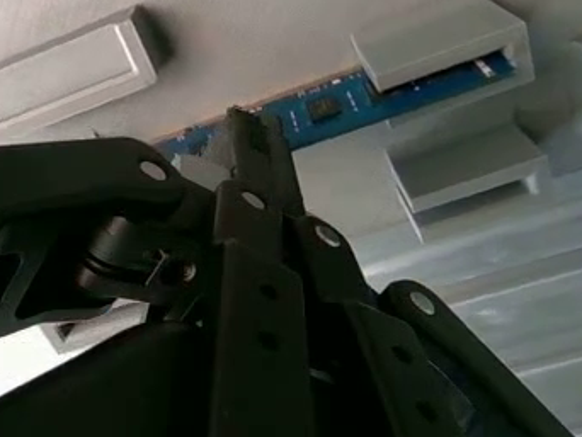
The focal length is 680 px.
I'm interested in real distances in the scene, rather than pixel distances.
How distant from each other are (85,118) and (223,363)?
123mm

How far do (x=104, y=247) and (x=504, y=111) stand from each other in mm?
129

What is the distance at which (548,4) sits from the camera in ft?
0.597

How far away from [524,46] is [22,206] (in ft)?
0.395

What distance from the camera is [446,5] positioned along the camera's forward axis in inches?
7.02

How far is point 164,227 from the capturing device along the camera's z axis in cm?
11.3

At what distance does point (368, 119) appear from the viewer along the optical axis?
162mm

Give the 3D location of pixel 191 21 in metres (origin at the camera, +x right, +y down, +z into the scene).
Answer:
(-0.026, -0.051, 0.173)

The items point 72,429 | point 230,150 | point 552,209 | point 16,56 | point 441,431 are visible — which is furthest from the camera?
point 552,209

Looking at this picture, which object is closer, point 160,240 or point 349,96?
point 160,240

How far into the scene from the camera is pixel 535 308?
238 mm

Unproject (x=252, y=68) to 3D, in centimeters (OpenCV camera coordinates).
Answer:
(-1.1, -4.0, 18.1)

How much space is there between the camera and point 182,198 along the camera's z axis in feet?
0.396

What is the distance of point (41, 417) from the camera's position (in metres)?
0.067

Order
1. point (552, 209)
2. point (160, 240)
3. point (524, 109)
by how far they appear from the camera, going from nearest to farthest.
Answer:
point (160, 240) < point (524, 109) < point (552, 209)

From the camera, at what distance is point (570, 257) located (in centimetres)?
22.8

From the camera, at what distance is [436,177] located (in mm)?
183

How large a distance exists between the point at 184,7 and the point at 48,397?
0.125m

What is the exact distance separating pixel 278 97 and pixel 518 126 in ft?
0.225

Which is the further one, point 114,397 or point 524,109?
point 524,109

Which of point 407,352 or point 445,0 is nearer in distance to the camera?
point 407,352

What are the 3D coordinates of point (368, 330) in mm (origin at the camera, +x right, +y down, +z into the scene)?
(11, 16, 101)

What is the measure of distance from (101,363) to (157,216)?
0.130ft
